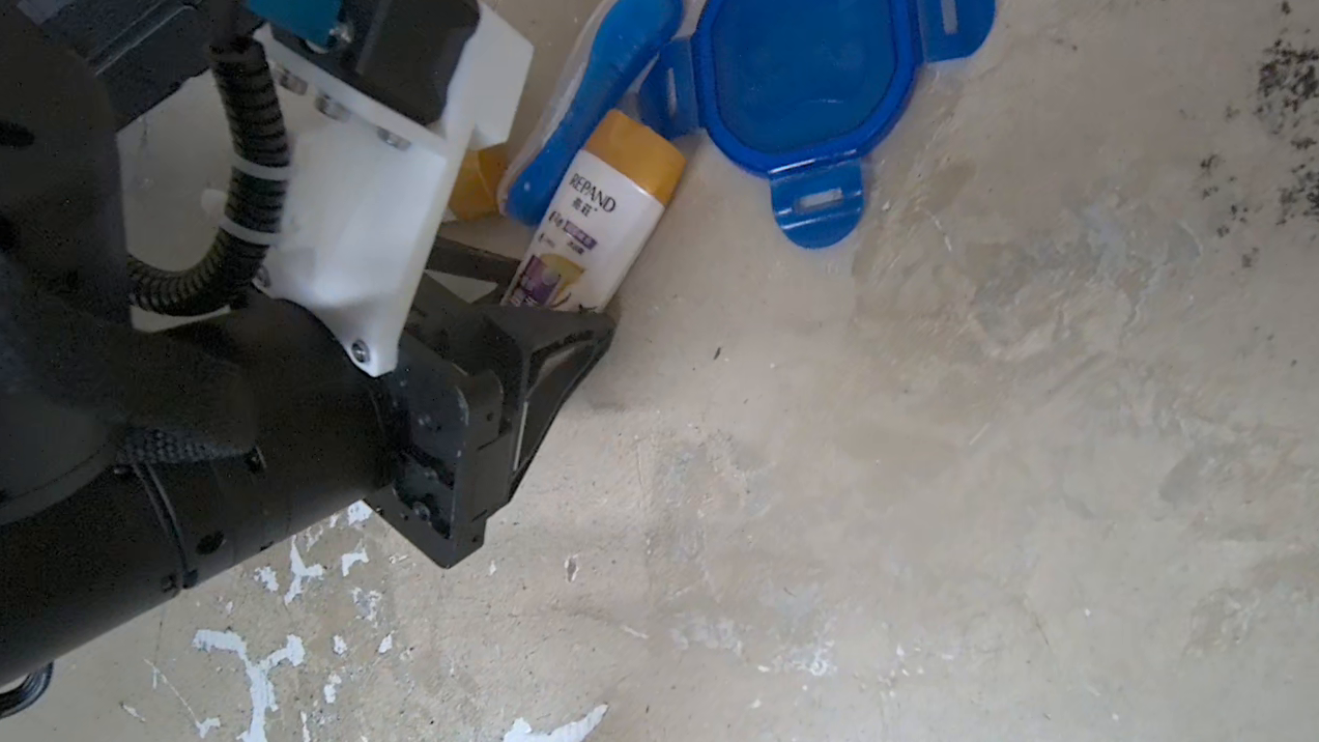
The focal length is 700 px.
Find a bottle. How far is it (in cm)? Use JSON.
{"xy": [619, 186], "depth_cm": 25.7}
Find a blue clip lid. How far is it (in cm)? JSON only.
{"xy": [826, 22], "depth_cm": 25.4}
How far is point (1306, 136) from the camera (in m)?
0.215
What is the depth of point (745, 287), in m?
0.268
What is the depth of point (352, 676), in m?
0.320
